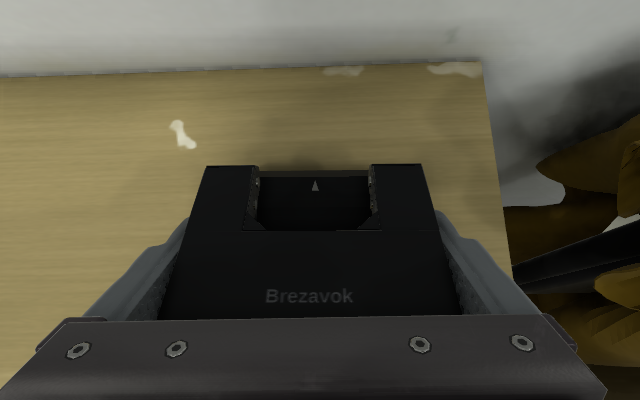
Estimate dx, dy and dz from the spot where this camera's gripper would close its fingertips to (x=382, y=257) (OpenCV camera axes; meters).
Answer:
(0.027, 0.007, -0.040)

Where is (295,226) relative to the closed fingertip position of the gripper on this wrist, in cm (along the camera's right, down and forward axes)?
(-1.0, -0.1, 1.5)

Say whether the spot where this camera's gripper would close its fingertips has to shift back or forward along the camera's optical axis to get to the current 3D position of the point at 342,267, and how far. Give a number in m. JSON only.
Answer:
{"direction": "back", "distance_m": 0.043}

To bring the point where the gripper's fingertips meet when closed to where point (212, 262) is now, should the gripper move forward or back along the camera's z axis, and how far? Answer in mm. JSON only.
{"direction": "back", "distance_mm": 40}

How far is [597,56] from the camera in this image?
0.759 feet

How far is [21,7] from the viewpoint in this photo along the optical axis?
0.579ft

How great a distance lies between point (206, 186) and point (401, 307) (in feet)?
0.320

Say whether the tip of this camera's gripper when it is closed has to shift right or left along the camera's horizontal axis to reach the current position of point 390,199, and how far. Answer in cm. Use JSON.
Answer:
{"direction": "right", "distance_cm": 3.4}

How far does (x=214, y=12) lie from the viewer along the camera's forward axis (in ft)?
0.601

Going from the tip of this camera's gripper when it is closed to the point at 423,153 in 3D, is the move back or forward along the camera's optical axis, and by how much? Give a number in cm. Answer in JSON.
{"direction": "forward", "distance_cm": 5.3}

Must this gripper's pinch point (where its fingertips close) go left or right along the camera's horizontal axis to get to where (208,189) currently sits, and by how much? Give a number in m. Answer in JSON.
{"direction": "left", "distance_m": 0.047}

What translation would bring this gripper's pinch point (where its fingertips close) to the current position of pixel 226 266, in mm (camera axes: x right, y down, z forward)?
(-32, 10, -41)

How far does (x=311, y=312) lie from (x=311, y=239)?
0.095 feet

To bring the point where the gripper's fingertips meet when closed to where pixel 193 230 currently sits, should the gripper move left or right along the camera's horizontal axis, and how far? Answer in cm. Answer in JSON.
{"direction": "left", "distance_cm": 4.9}

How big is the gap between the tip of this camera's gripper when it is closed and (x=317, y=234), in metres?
0.033

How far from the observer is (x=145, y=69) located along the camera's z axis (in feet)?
0.763

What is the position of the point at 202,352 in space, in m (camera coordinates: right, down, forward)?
(-0.024, 0.031, 0.067)

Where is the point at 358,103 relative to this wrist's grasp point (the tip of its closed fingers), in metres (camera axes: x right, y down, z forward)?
(0.030, -0.082, 0.062)

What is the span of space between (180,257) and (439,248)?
3.93 inches

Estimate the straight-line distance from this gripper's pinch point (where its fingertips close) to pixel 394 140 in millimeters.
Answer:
95
